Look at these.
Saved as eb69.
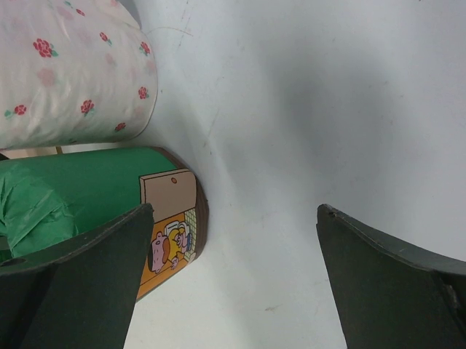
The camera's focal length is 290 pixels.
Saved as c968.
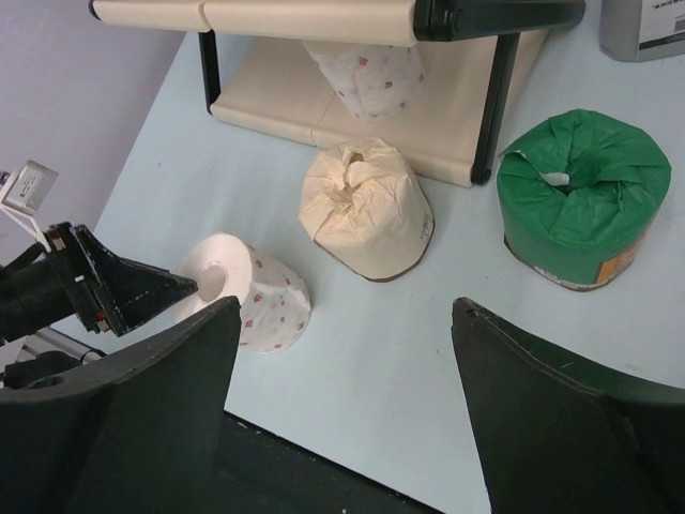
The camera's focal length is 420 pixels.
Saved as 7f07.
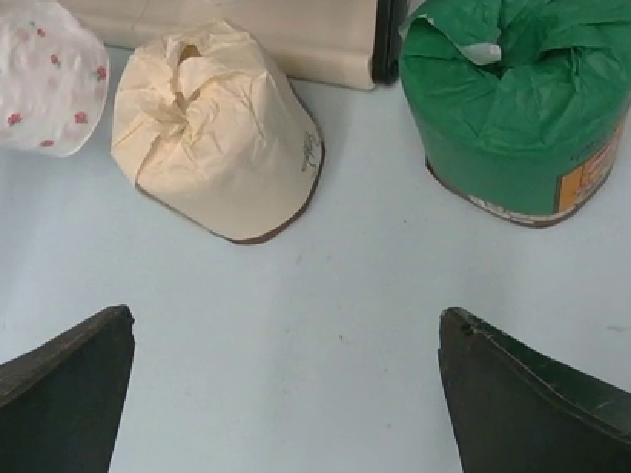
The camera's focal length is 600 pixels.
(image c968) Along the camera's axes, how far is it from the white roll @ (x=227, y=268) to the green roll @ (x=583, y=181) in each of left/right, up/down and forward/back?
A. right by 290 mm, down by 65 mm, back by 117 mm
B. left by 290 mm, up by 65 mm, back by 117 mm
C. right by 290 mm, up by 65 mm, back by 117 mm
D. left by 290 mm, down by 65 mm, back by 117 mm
C. right by 290 mm, up by 65 mm, back by 117 mm
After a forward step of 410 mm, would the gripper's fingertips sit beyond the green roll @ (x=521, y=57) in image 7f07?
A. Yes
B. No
A. Yes
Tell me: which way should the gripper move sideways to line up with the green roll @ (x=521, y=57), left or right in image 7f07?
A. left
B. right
B. right
